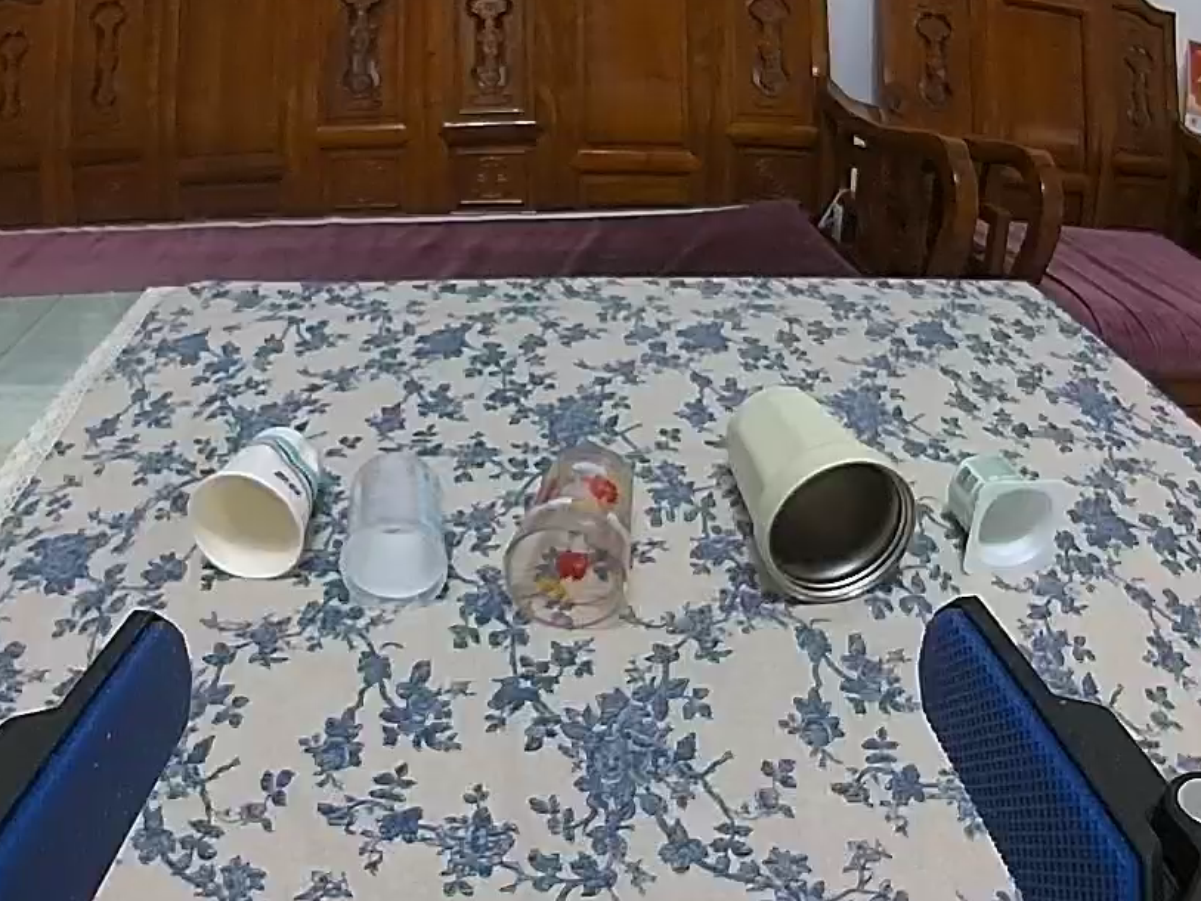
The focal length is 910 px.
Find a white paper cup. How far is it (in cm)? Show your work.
Position in the image: (251, 510)
Endpoints: (227, 464), (300, 555)
Size in the image = √((300 − 227)² + (555 − 464)²) = 117 px
Real size ≈ 6.7 cm
Depth = focal length × real size / size in the image = 910 × 6.7 / 117 = 52.1 cm
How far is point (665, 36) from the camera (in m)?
1.499
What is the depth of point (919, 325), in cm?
84.7
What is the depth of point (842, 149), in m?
1.427
